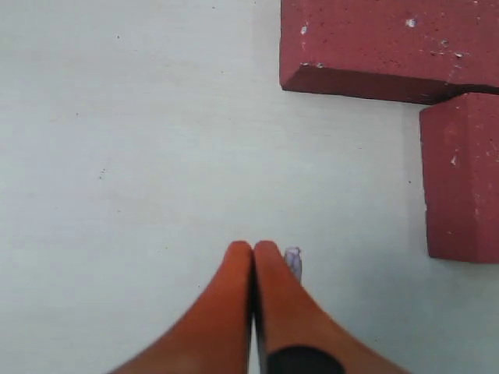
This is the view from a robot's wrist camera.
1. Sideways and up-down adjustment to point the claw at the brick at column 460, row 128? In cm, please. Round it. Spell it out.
fifteen centimetres to the right / zero centimetres up
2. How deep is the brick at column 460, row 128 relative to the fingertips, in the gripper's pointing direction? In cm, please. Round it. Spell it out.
seventeen centimetres
